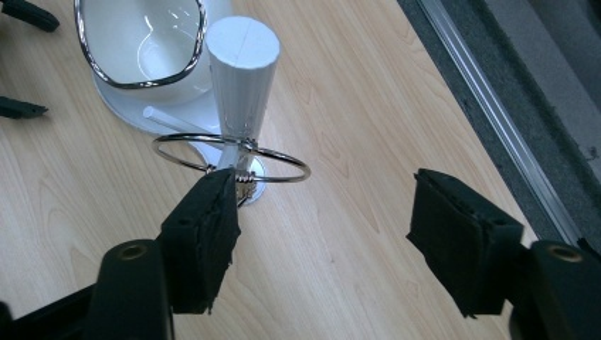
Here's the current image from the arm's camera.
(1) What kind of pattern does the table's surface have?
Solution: Light wood grain
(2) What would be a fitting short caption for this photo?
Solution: Gripper over a table with metal rings
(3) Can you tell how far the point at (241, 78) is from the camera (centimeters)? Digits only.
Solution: 8.4
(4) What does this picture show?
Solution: Black gripper jaws are poised over a light wooden table holding a white cylinder, shiny metal rings and a white bowl-like container with a metallic rim.
